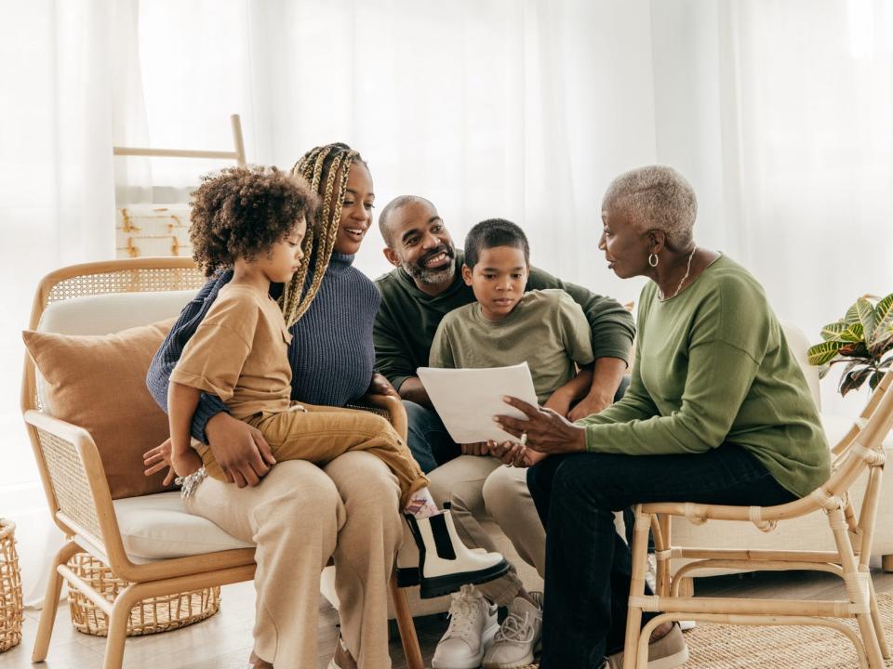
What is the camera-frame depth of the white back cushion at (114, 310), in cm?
202.3
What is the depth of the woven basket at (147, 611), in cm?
216.4
